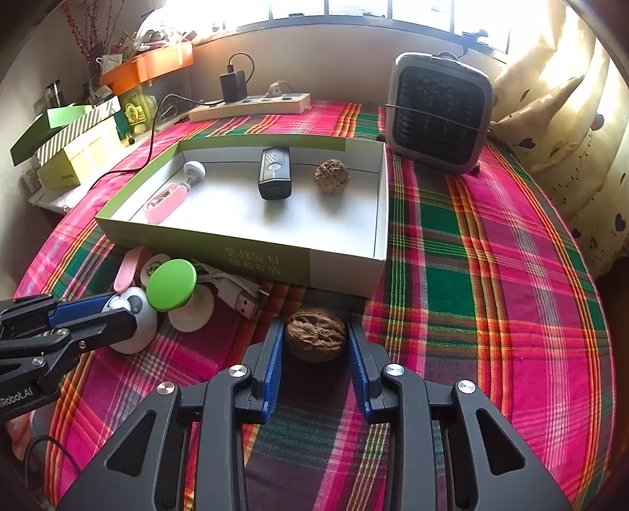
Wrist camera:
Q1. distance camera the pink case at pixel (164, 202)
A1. 7.3 in

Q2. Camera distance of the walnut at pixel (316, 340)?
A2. 4.0 in

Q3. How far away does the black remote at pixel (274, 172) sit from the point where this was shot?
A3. 7.4 in

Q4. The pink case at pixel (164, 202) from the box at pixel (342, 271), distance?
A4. 6.8 in

